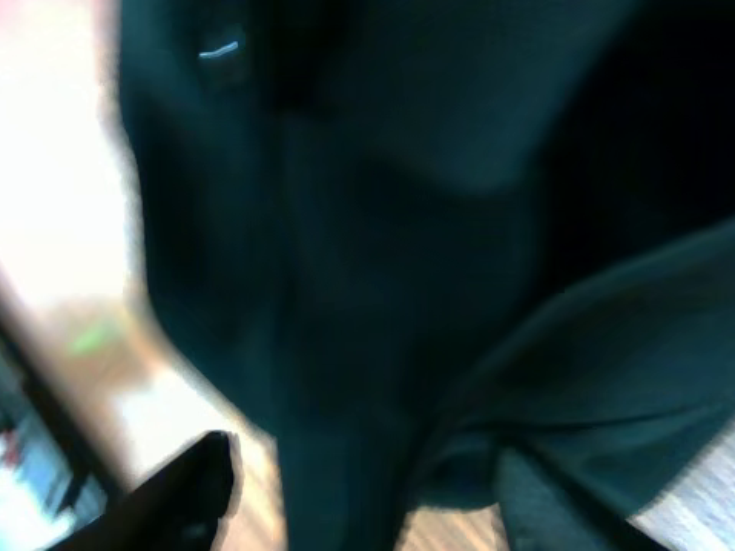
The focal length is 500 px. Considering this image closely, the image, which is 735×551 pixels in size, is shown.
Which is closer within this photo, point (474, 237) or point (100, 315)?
point (474, 237)

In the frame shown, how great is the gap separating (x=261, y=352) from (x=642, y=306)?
12.7 centimetres

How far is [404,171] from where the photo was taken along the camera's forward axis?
0.517 feet

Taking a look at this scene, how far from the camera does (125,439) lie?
311 millimetres

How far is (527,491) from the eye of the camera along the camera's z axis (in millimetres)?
78

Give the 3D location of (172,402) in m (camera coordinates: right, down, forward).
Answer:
(-0.108, 0.071, 0.276)

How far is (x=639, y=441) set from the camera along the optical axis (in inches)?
5.55

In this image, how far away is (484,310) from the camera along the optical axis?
0.152 metres

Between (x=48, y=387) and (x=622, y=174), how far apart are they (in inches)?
14.32

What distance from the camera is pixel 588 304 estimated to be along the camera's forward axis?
0.137 meters

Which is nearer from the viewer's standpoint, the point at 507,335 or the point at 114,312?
the point at 507,335

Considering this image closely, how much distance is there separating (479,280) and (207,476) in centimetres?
9.8

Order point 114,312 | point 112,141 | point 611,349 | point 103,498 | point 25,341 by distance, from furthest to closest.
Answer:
1. point 25,341
2. point 103,498
3. point 114,312
4. point 112,141
5. point 611,349

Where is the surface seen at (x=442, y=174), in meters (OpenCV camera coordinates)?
(0.023, -0.031, 0.151)

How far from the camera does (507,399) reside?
15.0 cm

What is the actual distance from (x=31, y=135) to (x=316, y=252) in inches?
9.05

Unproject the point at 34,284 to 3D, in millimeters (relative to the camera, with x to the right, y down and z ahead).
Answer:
(-222, 6, 328)

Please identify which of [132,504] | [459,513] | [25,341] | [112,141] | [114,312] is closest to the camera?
[132,504]

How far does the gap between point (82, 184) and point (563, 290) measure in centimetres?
25.9

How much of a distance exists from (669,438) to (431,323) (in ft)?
0.242

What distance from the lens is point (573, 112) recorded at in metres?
0.132

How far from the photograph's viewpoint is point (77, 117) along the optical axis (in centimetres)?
26.3

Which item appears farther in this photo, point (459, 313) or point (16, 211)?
point (16, 211)
